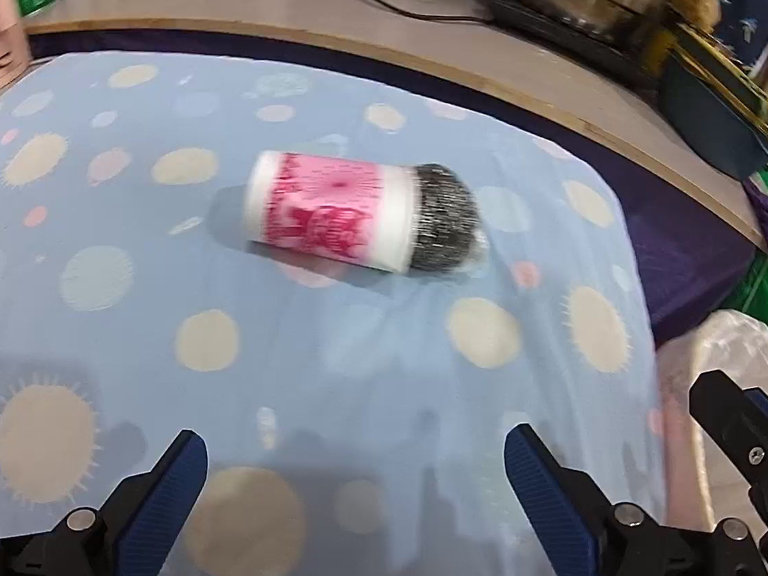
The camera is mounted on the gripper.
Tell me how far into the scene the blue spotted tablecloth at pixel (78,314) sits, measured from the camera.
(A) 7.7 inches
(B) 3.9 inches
A
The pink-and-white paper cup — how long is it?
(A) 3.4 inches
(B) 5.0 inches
A
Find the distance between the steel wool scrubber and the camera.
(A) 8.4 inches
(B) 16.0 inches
A
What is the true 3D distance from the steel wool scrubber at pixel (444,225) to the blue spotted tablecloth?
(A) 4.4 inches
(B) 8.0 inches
B
